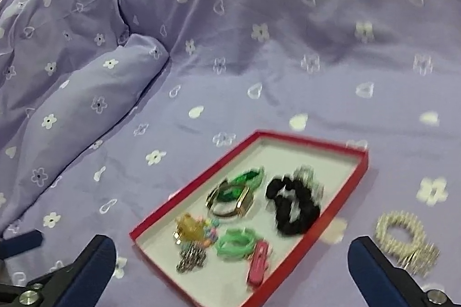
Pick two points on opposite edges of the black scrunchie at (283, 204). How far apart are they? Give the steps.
Actual size ≈ 4.7 cm
Edges: (276, 210), (312, 197)
Size in pixels = √((312 - 276)² + (210 - 197)²) = 38 px
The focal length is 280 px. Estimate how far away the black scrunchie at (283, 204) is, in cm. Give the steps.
Distance from the camera = focal length · actual size / size in pixels = 280 · 4.7 / 38 = 34.6 cm
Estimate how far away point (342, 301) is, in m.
0.226
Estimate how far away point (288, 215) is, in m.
0.324
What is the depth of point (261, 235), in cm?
33.4
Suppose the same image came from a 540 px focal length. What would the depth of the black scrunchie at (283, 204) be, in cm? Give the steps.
Distance from the camera = focal length · actual size / size in pixels = 540 · 4.7 / 38 = 66.8 cm
